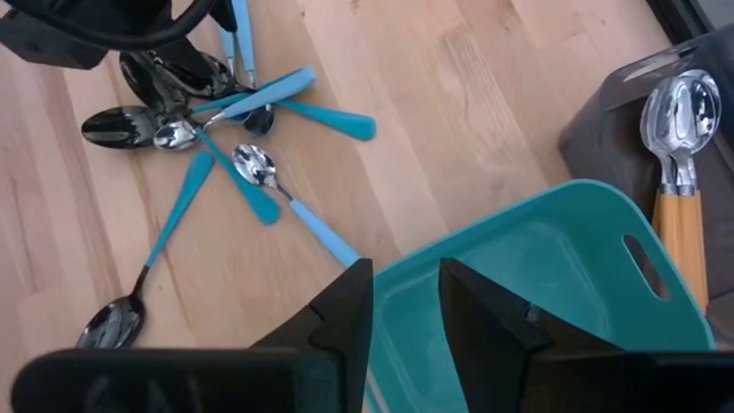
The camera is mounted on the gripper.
On which side of the blue handle at column 302, row 76, left or right as the camera sees it, should a brace go so it doesn't tip when the gripper pushes it sideways?
Answer:
left
To close the horizontal gap between the blue handle at column 302, row 76 and the gripper by moving only the gripper, should it be shifted left or right?
Answer:
left
